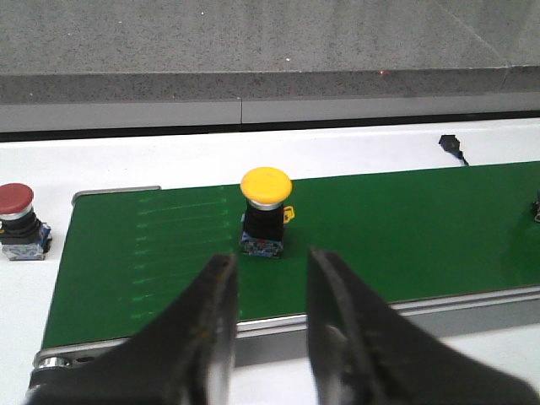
In this picture, how far from the camera is the surface at [218, 53]? (Unit: centimetres) Round it. Return JSON. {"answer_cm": 56}
How far back from the lens is the surface at [195, 375]? (Unit: centimetres) Round it. Return JSON. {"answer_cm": 7}
between the surface at [307, 96] and the surface at [106, 258] which is further from camera
Return JSON. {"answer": "surface at [307, 96]"}
What is the direct line distance between the surface at [307, 96] and the surface at [234, 325]? (Unit: centimetres) Round it. Return JSON. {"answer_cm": 49}
Distance between the surface at [230, 83] and the surface at [195, 375] please
(Unit: centimetres) Round it. Return JSON. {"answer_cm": 49}
